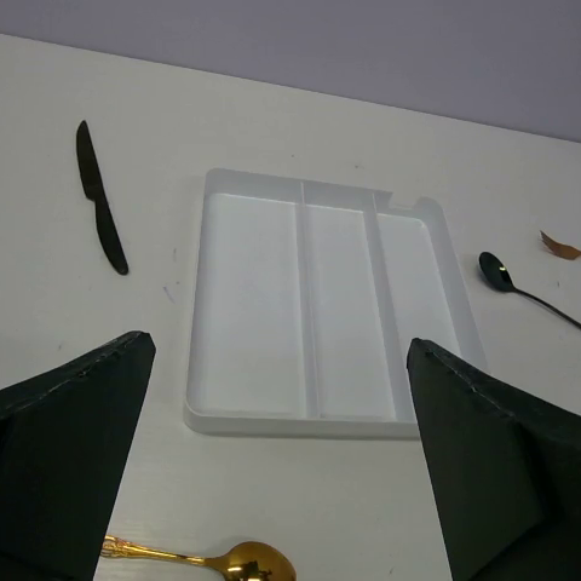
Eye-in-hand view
Input: When the black spoon @ (496,275) is spotted after the gold spoon @ (249,562) during a straight side-to-side glance across the photo, toward which side, left or right, is the glance moving?
Output: right
Input: From the camera's angle, does the gold spoon @ (249,562) head right if it's pushed at the black spoon @ (496,275)?
Output: yes
